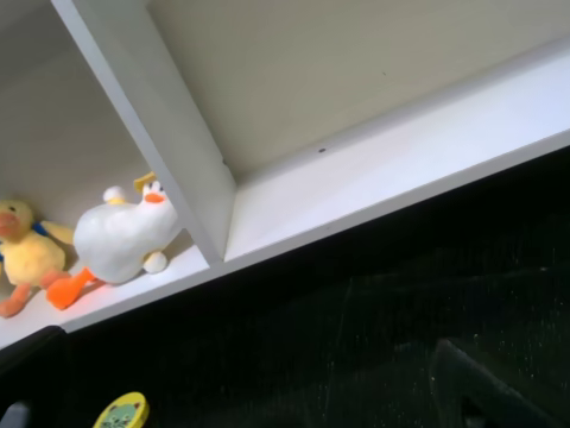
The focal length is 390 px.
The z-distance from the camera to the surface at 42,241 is 0.44 meters.
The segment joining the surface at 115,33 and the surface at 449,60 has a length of 0.36 meters.
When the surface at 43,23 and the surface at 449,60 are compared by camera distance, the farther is the surface at 449,60.
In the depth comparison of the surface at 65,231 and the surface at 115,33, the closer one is the surface at 115,33.
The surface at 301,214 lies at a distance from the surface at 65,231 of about 0.31 meters.
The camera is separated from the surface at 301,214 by 0.34 meters.
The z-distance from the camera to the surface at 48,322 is 0.36 meters.
